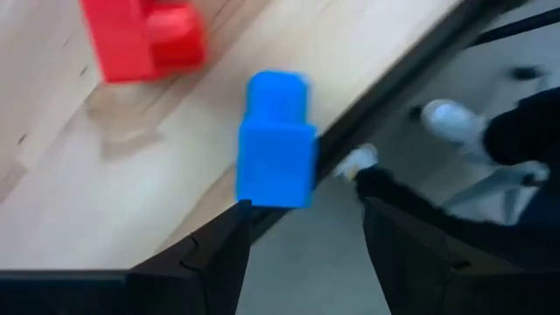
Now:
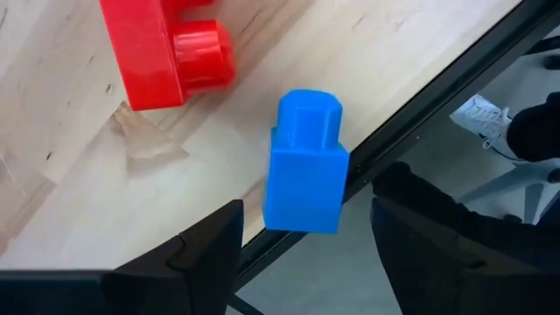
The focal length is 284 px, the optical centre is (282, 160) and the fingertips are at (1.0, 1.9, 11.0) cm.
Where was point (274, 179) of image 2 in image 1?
[245, 155]
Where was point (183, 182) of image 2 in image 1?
[158, 165]
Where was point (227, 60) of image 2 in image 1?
[199, 41]
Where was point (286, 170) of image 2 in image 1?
[257, 145]
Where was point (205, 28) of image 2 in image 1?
[176, 11]
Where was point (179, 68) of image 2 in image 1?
[151, 45]
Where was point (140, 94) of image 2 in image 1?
[113, 65]
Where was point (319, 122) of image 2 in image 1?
[288, 99]
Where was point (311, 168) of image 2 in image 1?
[281, 143]
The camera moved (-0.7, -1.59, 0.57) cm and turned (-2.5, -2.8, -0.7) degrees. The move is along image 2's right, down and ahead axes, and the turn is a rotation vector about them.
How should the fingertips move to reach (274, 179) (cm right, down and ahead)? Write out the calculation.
Match in image 1: (245, 155)
Lens distortion: small
Without the rotation = (245, 155) rotated by (2.5, 2.8, 0.7) degrees = (259, 142)
Parallax in y = 142 − 179 = -37 px
Pixels from centre = 142 − 160 = -18 px
Depth = (focal length × move down − pixels from centre × move ahead) ÷ parallax = (284 × (-1.59) − (-18) × 0.57) ÷ (-37) = (-451.56 − (-10.26)) ÷ (-37) = -441.3 ÷ (-37) = 11.9 cm
Right of the camera = (x − centre x) × depth ÷ focal length = (274 − 282) × 11.9 ÷ 284 = -0.3 cm
Down from the camera = (y − centre y) × depth ÷ focal length = (179 − 160) × 11.9 ÷ 284 = 0.8 cm
From the fingertips = (right, down, depth) − fingertips = (-0.3, 0.8, 11.9) − (1.0, 1.9, 11.0) = (-1.3, -1.1, 0.9) cm
Between the fingers? maybe
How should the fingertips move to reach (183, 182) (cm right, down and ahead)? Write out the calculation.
Match in image 1: (158, 165)
Lens distortion: small
Without the rotation = (158, 165) rotated by (2.5, 2.8, 0.7) degrees = (174, 151)
Parallax in y = 151 − 182 = -31 px
Pixels from centre = 151 − 160 = -9 px
Depth = (focal length × move down − pixels from centre × move ahead) ÷ parallax = (284 × (-1.59) − (-9) × 0.57) ÷ (-31) = (-451.56 − (-5.13)) ÷ (-31) = -446.43 ÷ (-31) = 14.4 cm
Right of the camera = (x − centre x) × depth ÷ focal length = (183 − 282) × 14.4 ÷ 284 = -5.0 cm
Down from the camera = (y − centre y) × depth ÷ focal length = (182 − 160) × 14.4 ÷ 284 = 1.1 cm
From the fingertips = (right, down, depth) − fingertips = (-5.0, 1.1, 14.4) − (1.0, 1.9, 11.0) = (-6.0, -0.8, 3.4) cm
Between the fingers? no
